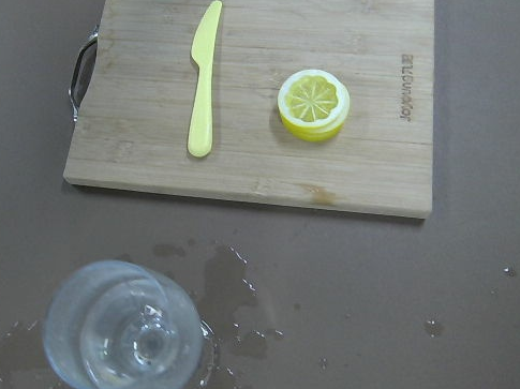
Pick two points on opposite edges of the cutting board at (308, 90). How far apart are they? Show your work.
True span ~ 32.2 cm
Opposite edges: (93, 71), (432, 102)
Apparent span = sqrt((432 - 93)**2 + (102 - 71)**2) = 340 px
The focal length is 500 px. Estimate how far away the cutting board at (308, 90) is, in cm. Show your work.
Depth = focal length * true span / apparent span = 500 * 32.2 / 340 = 47.4 cm
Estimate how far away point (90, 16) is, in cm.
53.5
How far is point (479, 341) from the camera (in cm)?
39.6
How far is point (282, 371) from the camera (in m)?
0.406
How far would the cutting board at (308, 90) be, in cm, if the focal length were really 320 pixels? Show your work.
Depth = focal length * true span / apparent span = 320 * 32.2 / 340 = 30.3 cm
